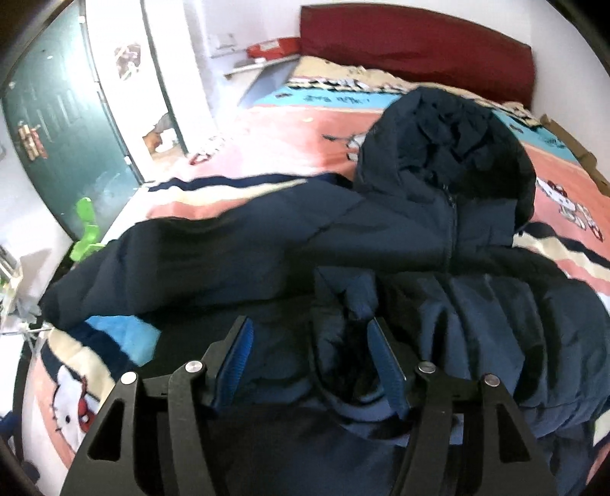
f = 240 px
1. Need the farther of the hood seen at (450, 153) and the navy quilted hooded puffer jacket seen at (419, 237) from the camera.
The hood is the farther one.
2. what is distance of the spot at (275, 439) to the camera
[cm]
It's about 12.2 cm away.
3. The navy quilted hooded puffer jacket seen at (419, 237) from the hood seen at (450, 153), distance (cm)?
Approximately 22.9 cm.
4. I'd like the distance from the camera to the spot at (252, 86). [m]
About 1.025 m from the camera.
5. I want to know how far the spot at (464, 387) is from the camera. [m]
The camera is 0.062 m from the spot at (464, 387).
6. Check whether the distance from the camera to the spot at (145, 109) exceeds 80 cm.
yes
